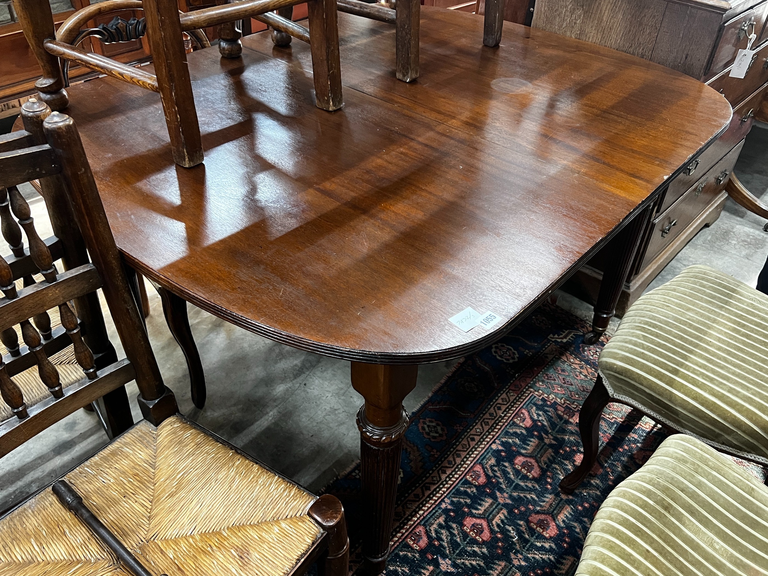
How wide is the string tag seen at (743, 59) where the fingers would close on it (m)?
0.04 m
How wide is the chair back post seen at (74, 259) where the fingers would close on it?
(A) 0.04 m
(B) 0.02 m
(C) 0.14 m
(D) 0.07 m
A
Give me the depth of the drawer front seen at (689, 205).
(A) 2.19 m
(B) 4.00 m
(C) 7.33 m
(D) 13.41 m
A
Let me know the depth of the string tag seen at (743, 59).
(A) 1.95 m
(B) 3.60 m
A
